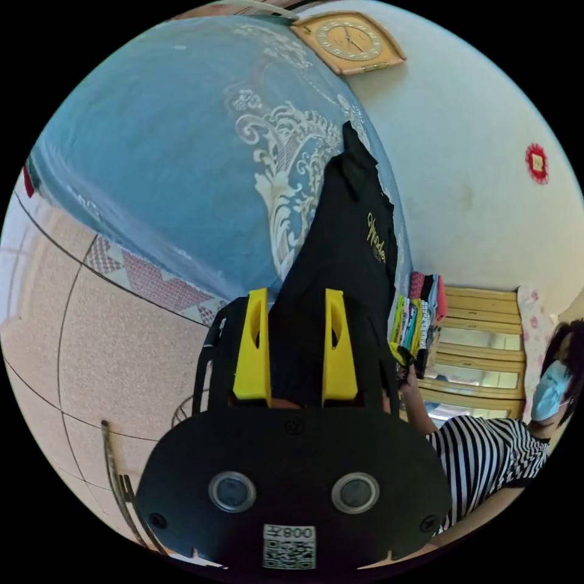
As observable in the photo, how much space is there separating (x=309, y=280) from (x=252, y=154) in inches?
8.39

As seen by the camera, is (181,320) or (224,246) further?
(181,320)

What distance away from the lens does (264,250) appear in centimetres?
21.7

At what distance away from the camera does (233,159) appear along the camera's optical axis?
0.161m

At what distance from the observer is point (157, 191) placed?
115 millimetres

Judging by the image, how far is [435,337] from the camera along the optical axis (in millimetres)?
1235

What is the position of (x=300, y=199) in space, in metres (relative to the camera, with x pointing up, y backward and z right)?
(0.161, -0.258, 0.012)

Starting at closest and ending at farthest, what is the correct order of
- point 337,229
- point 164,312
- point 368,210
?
1. point 337,229
2. point 368,210
3. point 164,312

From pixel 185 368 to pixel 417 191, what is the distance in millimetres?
1937

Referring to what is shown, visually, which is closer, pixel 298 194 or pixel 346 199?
pixel 298 194

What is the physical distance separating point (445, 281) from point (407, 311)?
1442 millimetres

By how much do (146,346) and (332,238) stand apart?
837 mm

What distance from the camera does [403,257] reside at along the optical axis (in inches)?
48.56

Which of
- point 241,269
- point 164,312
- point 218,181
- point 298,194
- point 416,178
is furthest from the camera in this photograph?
point 416,178

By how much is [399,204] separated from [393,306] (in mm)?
833

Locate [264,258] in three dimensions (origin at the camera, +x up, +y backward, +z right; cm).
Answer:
(4.9, -22.1, -3.9)

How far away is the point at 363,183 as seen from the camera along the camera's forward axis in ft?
1.561

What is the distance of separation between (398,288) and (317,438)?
4.151 feet

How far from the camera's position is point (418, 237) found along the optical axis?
139.1cm

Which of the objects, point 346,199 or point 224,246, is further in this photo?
point 346,199

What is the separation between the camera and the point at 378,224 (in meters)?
0.625

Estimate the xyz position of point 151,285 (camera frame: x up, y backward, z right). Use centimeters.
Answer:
(4.6, -56.4, -59.9)

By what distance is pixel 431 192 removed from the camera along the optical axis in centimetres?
91.7
